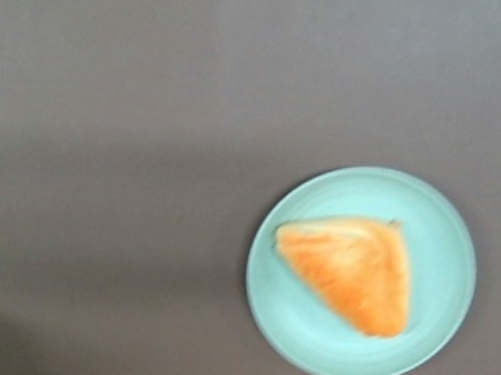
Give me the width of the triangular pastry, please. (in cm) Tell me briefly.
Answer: The span of the triangular pastry from edge to edge is 9.7 cm.
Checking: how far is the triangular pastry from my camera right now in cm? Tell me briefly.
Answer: The z-distance from the camera to the triangular pastry is 54.8 cm.
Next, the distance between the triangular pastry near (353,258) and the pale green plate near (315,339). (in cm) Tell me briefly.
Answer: Straight-line distance, the triangular pastry near (353,258) to the pale green plate near (315,339): 9.5 cm.
